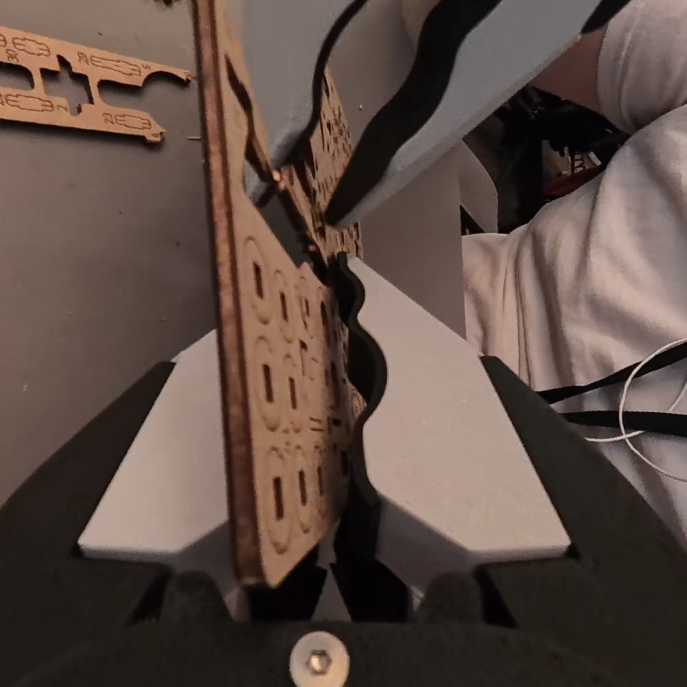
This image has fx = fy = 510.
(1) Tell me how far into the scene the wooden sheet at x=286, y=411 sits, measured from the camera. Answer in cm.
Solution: 7.3 centimetres
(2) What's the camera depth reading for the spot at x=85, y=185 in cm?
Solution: 15.2 centimetres
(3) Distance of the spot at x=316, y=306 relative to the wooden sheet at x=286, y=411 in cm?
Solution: 3.8 centimetres
